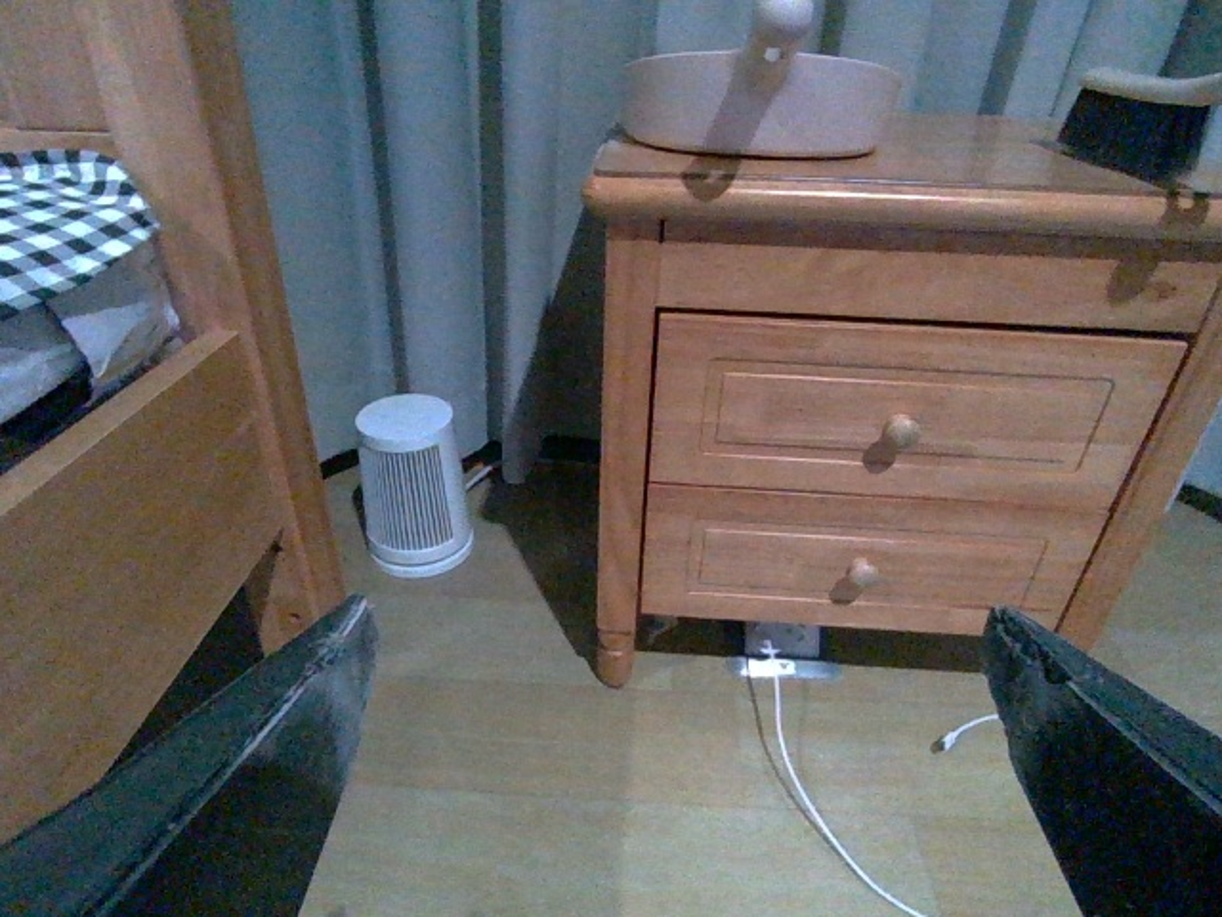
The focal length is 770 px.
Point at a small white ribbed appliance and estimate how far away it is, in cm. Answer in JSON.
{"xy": [415, 484], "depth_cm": 87.6}
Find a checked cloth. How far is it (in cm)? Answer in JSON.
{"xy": [58, 213], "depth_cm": 40.0}
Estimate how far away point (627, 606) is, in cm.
68.5
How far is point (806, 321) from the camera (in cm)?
53.2
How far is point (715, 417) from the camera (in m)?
0.577
